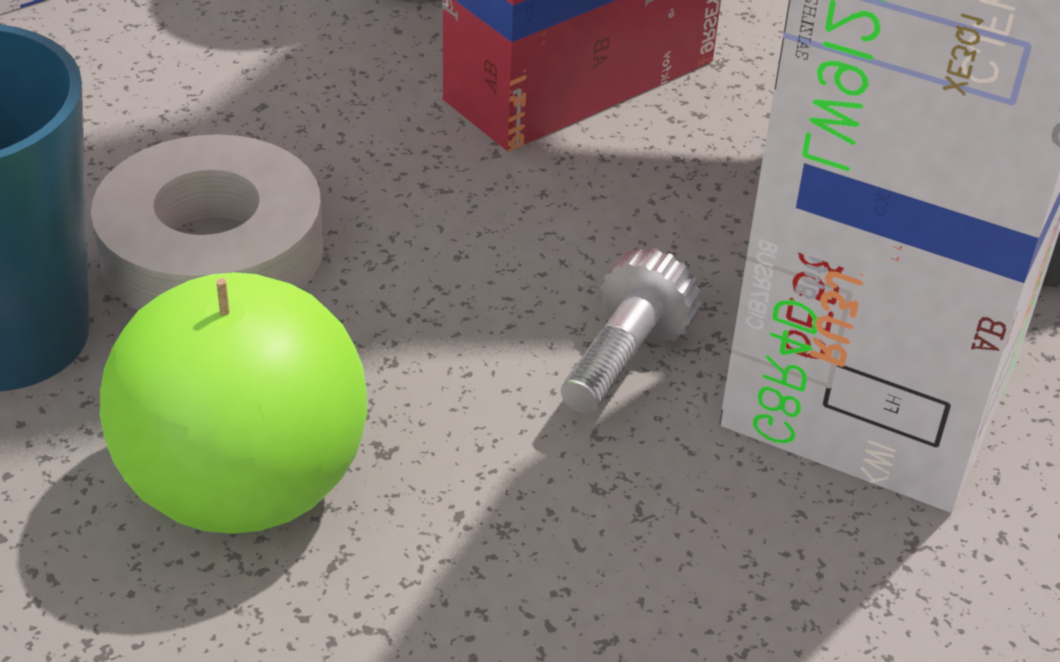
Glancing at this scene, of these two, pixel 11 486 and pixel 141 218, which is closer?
pixel 11 486

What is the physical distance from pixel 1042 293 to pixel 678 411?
0.130m

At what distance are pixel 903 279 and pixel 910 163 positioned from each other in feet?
0.112

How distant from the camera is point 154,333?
41.0cm

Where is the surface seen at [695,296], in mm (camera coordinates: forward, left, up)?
(487, -48, 10)

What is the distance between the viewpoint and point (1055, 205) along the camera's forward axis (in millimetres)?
405

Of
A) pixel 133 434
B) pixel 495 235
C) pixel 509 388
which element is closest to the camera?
pixel 133 434

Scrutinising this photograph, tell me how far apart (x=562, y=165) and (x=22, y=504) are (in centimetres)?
21.3

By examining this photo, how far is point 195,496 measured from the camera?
40.7cm

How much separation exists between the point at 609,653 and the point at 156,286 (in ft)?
0.577

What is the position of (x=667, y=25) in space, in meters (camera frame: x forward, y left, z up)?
(0.582, -0.048, 0.106)

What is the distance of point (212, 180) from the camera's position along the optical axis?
0.526 metres

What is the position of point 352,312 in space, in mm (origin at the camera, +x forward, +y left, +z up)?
(505, 54, 6)

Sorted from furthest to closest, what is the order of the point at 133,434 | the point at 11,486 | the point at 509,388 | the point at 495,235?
1. the point at 495,235
2. the point at 509,388
3. the point at 11,486
4. the point at 133,434

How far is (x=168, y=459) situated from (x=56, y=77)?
0.119 m

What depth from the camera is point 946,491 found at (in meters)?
0.450

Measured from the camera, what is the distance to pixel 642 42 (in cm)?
57.8

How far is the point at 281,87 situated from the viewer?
1.936 feet

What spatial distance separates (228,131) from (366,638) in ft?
0.719

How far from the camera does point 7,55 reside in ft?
1.507

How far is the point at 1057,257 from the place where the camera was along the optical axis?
1.684 feet

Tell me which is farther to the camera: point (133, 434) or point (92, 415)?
point (92, 415)

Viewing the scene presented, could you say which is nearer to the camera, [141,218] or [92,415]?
[92,415]
